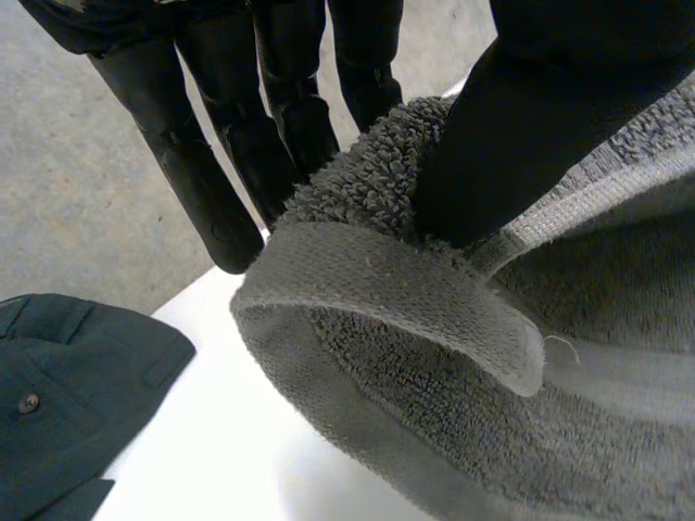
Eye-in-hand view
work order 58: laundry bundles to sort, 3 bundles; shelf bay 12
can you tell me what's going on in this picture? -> a black robotic hand is holding the edge of a grey terry towel over a white surface, with a dark buttoned garment lying nearby.
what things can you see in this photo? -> a grey towel, a dark garment with a button, a white surface, a speckled grey floor and a black robotic hand.
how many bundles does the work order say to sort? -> 3 bundles
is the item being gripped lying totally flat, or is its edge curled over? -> its edge is curled over.
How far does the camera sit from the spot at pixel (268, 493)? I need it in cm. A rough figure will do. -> 24
